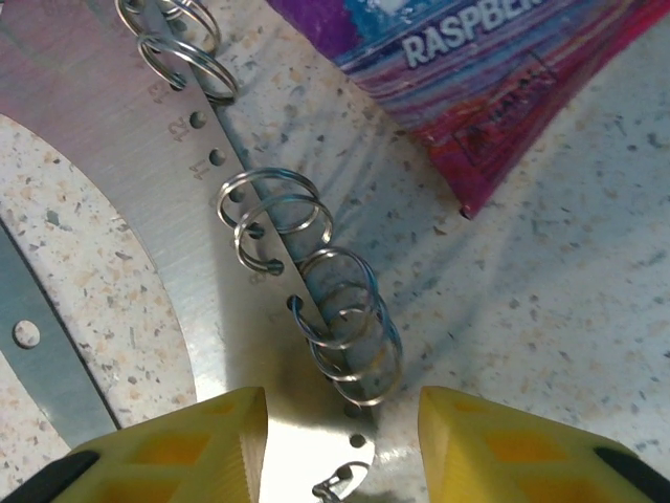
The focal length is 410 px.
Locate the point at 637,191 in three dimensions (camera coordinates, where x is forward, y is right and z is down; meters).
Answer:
(0.094, 0.070, -0.015)

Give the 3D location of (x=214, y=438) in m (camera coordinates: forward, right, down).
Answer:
(0.069, -0.021, 0.031)

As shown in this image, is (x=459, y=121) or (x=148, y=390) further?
(x=148, y=390)

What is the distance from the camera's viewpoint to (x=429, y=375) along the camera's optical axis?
10.3 cm

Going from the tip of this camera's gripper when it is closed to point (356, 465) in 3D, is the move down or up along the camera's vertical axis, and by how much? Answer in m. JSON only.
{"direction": "down", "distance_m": 0.020}

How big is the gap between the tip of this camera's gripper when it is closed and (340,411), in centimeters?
1.3

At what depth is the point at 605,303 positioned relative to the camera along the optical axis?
0.10 meters

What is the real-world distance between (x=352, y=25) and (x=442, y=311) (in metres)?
0.07

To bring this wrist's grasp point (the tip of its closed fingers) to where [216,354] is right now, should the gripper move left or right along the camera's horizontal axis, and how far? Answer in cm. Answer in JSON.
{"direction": "left", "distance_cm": 3.3}

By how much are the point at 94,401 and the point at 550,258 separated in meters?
0.12

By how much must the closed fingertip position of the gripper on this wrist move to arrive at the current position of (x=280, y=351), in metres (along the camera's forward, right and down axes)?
(0.012, -0.016, -0.010)

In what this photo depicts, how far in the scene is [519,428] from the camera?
71 mm

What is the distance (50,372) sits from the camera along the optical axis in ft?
0.36

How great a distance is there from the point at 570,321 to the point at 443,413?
0.04m

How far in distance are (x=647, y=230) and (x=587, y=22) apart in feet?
0.17

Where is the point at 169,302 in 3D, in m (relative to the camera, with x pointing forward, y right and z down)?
(0.106, -0.043, 0.012)

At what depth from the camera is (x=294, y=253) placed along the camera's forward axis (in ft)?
0.34

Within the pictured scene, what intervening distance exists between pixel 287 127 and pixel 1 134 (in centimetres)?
7.5

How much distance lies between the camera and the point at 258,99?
0.325 ft

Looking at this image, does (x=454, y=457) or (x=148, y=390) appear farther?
(x=148, y=390)

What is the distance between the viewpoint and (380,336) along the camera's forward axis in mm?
103

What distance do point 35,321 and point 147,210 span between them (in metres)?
0.04

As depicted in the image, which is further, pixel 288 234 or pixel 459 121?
pixel 288 234

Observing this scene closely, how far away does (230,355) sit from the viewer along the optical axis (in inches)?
4.18

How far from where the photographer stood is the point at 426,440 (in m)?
0.09
